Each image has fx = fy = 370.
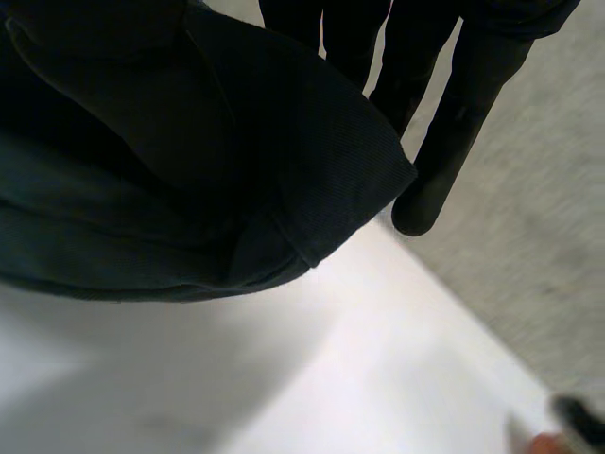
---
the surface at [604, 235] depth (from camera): 493mm.
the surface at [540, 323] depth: 538mm.
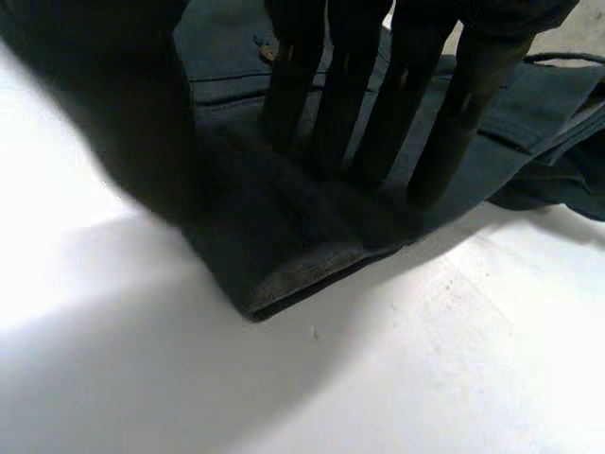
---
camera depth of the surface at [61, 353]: 86mm.
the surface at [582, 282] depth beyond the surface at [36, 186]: 125mm.
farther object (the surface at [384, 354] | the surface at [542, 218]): The surface at [542, 218].
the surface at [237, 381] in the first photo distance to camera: 199mm.
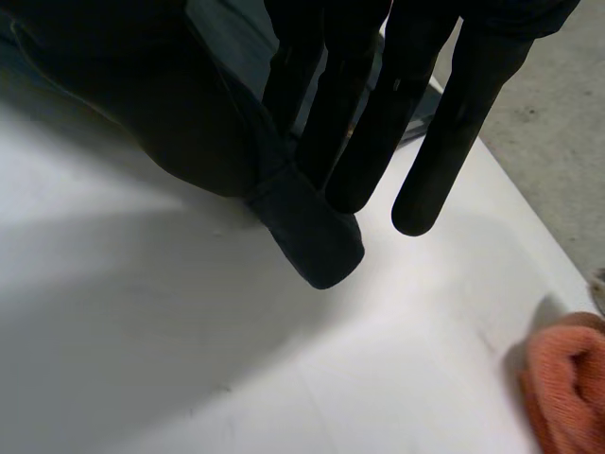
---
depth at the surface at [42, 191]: 125mm.
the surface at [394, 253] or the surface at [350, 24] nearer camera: The surface at [350, 24].
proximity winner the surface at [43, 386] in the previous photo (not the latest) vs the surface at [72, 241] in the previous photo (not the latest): The surface at [43, 386] in the previous photo (not the latest).
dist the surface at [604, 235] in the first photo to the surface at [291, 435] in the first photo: 518mm.
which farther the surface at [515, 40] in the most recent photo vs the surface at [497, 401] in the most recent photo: The surface at [497, 401] in the most recent photo.
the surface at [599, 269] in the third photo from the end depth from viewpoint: 499mm.
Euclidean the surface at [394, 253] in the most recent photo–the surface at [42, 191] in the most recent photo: 190mm.
